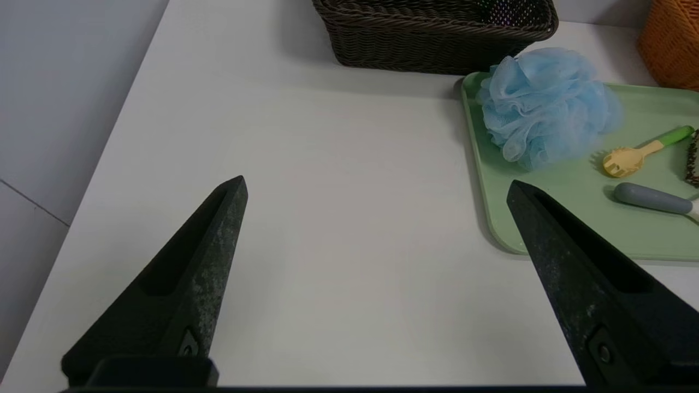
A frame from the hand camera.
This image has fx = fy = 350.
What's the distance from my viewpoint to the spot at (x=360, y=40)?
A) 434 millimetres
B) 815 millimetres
A)
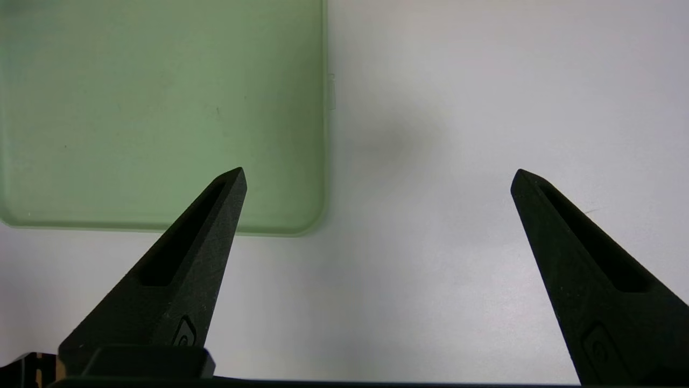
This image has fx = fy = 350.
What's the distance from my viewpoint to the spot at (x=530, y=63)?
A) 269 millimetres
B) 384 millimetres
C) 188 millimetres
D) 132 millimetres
A)
